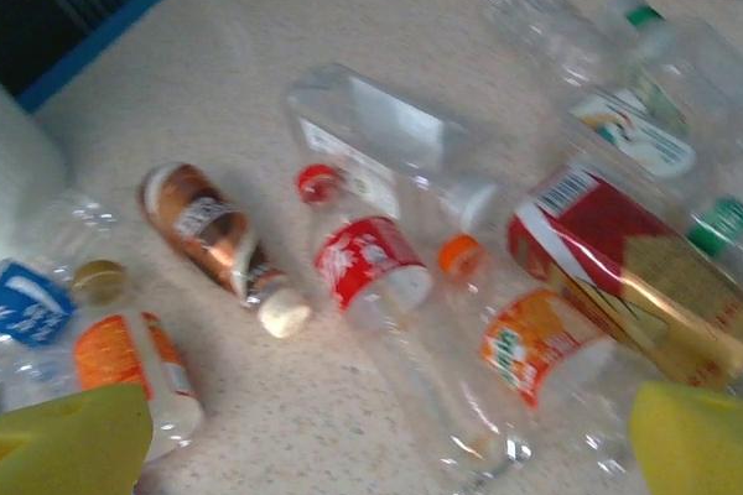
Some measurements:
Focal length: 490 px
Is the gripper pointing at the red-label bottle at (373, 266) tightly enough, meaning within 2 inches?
no
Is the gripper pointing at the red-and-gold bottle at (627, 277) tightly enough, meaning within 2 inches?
no
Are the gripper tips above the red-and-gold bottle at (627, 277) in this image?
No.
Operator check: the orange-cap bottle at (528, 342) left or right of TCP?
Relative to my fingers, the orange-cap bottle at (528, 342) is on my right.
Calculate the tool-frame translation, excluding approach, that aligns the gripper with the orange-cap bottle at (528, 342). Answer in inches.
The in-plane displacement from the gripper axis to the orange-cap bottle at (528, 342) amounts to 2.9 inches right and 3.5 inches down.
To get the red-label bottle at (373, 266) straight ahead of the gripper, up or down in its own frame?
To aim directly at the red-label bottle at (373, 266), the end effector must shift, in its own frame, down.
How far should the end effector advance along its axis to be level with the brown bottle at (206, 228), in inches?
The forward offset of the brown bottle at (206, 228) from the gripper's fingertips along the approach axis is 9.2 inches.
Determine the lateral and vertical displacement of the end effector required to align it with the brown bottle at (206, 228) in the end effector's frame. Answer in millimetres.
To line the gripper up with the brown bottle at (206, 228) in its own frame, it should move 124 millimetres left and 77 millimetres down.
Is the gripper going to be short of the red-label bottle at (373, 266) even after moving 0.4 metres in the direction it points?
no
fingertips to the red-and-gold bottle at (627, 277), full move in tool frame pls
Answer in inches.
The fingertips will meet the red-and-gold bottle at (627, 277) after a gripper-frame move of 4.9 inches right, 2.4 inches down and 5.6 inches forward.
